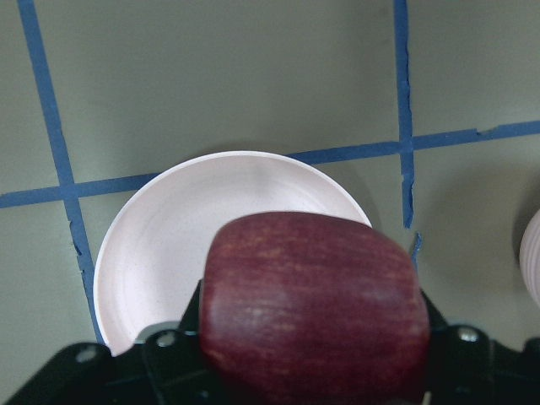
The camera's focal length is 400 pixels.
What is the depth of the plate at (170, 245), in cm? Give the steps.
Physical size ≈ 16.8 cm
Edges: (93, 287), (320, 171)
Size in the image = √((320 - 93)² + (287 - 171)²) = 255 px
Distance = focal length · physical size / size in the image = 400 · 16.8 / 255 = 26.4 cm
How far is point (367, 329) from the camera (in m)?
0.107
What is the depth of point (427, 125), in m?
0.288
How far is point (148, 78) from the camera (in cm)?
26.3
